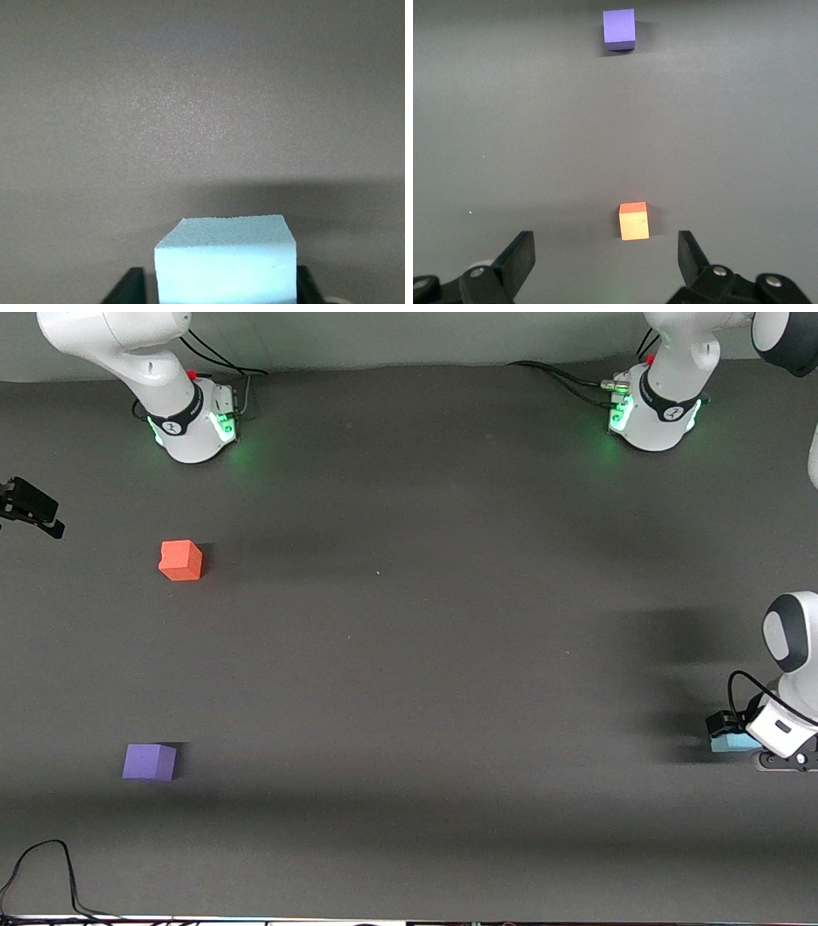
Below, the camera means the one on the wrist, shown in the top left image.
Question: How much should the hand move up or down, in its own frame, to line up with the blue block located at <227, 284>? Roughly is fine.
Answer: up: 3 centimeters

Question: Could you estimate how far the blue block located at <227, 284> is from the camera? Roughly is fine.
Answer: 11 centimeters

